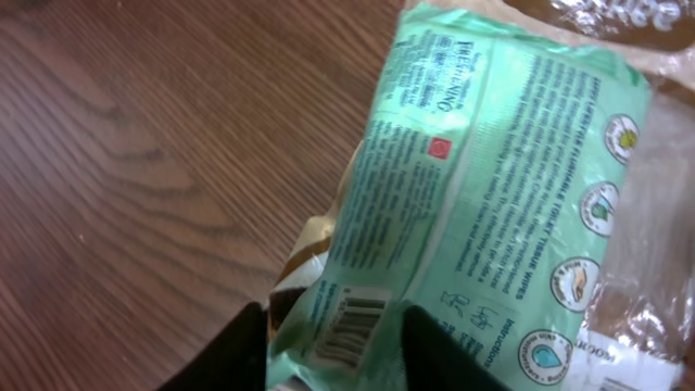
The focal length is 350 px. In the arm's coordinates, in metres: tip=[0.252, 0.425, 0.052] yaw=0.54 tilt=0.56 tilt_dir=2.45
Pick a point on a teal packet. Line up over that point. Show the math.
Teal packet: pixel (457, 167)
Going straight down, the gripper lands at: (372, 288)
Error right in the image ≈ 0.031 m
Error up in the image ≈ 0.042 m
Image right, in the arm's axes = (cos(yaw), sin(yaw)) = (cos(0.54), sin(0.54)) = (0.858, 0.514)
Image up, in the arm's axes = (-sin(yaw), cos(yaw)) = (-0.514, 0.858)
Move = error right × image right + error up × image up = 0.031 × (0.858, 0.514) + 0.042 × (-0.514, 0.858) = (0.005, 0.052) m
New position = tip + move = (0.252, 0.425) + (0.005, 0.052) = (0.257, 0.477) m
Length of the move = √(0.005² + 0.052²) = 0.052 m
Lined up before the move (within 0.02 m)? 0.052 ≥ 0.02, so no
